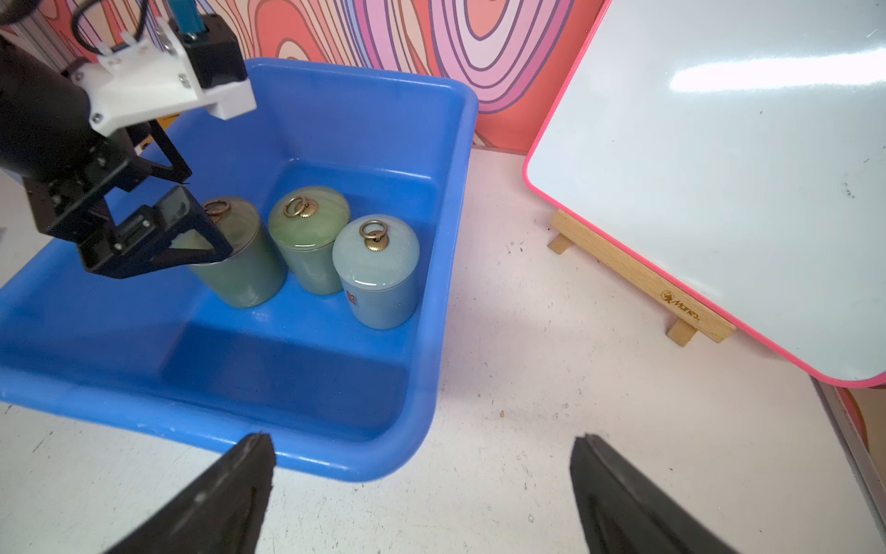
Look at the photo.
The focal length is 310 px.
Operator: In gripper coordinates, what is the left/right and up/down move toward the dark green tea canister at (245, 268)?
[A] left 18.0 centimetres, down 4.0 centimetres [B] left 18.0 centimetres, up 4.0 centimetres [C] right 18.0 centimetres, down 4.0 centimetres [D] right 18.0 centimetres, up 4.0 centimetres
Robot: [A]
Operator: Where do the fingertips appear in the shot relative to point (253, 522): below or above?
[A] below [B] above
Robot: [B]
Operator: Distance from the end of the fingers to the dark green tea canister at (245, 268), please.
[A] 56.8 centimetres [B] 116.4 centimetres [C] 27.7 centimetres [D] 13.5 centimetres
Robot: [C]
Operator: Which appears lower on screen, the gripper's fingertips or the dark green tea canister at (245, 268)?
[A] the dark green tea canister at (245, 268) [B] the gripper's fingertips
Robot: [B]
